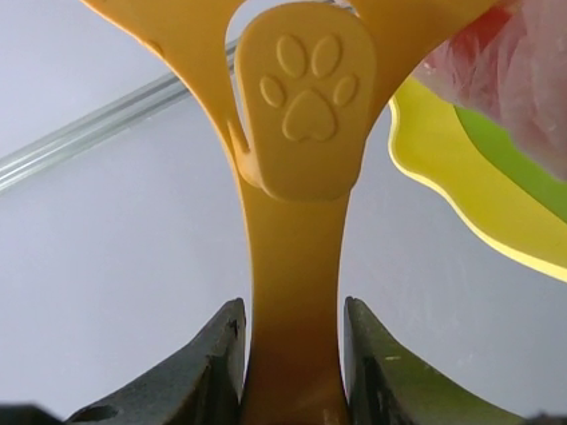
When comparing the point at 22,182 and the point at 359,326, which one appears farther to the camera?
the point at 22,182

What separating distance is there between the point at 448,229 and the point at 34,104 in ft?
1.833

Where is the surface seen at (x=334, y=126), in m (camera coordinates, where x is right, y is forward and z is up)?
(0.009, 0.090, 0.015)

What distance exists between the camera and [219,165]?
72.3 centimetres

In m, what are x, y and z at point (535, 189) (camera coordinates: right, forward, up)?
(0.204, 0.415, 0.019)

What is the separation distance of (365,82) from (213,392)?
57 millimetres

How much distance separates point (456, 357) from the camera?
0.571 m

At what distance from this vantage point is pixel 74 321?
26.77 inches

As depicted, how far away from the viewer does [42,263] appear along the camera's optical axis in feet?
2.361

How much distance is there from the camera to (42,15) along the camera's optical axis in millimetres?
621

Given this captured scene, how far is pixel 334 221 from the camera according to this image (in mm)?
100

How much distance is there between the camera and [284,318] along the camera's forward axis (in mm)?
108

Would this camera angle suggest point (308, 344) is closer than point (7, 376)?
Yes

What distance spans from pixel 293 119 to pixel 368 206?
1.895 feet

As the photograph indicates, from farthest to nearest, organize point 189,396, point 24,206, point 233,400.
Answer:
point 24,206
point 233,400
point 189,396

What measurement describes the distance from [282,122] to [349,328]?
57 mm

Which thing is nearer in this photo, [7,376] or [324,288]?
[324,288]

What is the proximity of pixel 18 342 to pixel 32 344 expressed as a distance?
22mm

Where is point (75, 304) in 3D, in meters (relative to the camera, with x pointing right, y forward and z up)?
(-0.271, 0.688, -0.120)

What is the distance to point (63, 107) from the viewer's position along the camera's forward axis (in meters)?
0.734

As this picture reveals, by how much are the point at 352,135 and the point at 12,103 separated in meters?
0.712

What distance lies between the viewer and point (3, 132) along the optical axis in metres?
0.722

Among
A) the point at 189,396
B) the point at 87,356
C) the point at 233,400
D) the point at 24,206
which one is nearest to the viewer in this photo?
the point at 189,396
